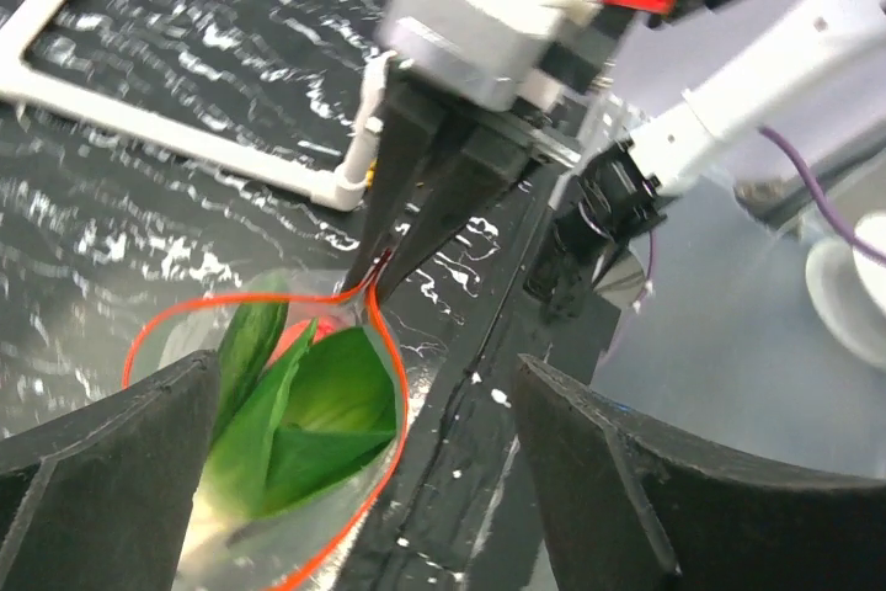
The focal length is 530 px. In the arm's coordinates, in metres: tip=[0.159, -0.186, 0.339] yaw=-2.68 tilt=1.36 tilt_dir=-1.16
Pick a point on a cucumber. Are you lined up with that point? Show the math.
Cucumber: at (255, 326)
Spot straight below the gripper: (298, 451)
Gap right in the picture ~ -0.026 m
Gap up in the picture ~ 0.061 m
Picture right, in the arm's axes = (cos(yaw), sin(yaw)) = (cos(-2.68), sin(-2.68)) = (-0.895, -0.445)
Picture up, in the arm's axes = (-sin(yaw), cos(yaw)) = (0.445, -0.895)
Move = gap right * picture right + gap up * picture up = -0.026 * (-0.895, -0.445) + 0.061 * (0.445, -0.895) = (0.050, -0.043) m
Target = tip + move = (0.159, -0.186) + (0.050, -0.043) = (0.209, -0.229) m
Length of the move = sqrt(0.050**2 + (-0.043)**2) = 0.066 m
Lined up (within 0.02 m)? 0.066 >= 0.02, so no
